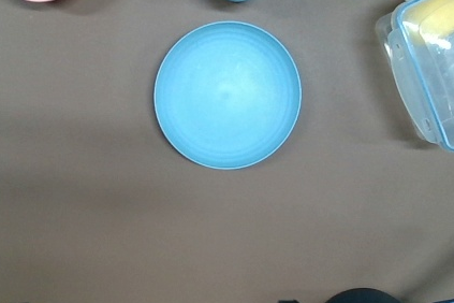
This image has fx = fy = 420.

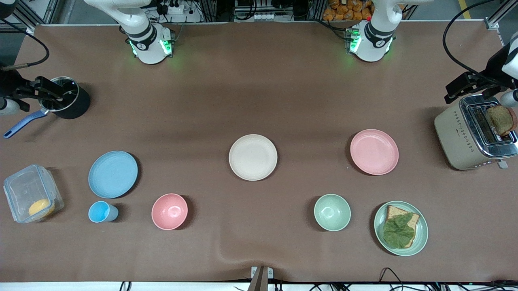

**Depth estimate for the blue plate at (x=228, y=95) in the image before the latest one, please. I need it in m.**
0.582 metres

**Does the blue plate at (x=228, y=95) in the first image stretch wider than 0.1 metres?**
yes

